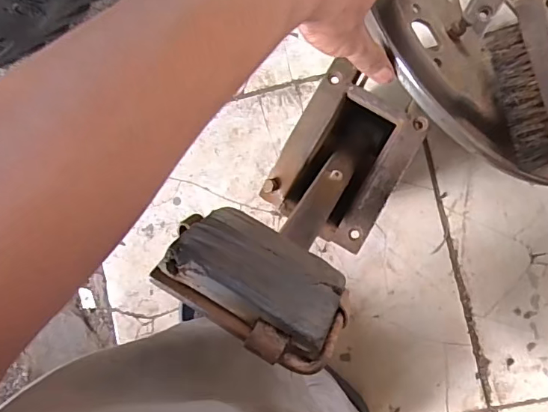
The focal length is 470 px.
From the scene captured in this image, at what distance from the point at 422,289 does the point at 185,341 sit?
12.99 inches

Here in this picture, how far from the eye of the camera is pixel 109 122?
16.6 cm

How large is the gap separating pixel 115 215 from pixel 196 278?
5.6 cm

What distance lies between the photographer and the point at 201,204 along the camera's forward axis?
1.805 ft

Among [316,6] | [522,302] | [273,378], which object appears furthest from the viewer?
[522,302]

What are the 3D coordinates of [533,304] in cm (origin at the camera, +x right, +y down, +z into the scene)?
(28.1, 10.6, 50.5)

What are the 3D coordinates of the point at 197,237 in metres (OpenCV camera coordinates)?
(-0.036, 0.015, 0.220)

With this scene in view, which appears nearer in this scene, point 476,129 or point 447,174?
point 476,129

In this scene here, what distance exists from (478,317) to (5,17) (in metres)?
0.571

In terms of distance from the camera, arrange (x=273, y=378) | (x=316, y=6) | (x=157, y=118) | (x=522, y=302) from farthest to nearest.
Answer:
(x=522, y=302) → (x=273, y=378) → (x=316, y=6) → (x=157, y=118)

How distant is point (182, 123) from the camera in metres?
0.189

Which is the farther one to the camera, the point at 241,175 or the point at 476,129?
the point at 241,175

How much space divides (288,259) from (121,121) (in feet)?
0.353

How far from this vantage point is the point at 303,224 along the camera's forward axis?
338mm

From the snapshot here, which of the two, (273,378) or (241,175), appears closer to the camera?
(273,378)

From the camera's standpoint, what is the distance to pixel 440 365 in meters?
0.517

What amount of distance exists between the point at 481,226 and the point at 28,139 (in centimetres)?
48.6

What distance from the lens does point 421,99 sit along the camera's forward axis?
33.1cm

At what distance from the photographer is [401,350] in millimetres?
522

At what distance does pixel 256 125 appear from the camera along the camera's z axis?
1.800 ft

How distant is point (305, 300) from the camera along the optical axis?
0.214m

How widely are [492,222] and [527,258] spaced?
0.053 m

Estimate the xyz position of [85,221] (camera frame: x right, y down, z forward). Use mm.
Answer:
(-62, 5, 155)
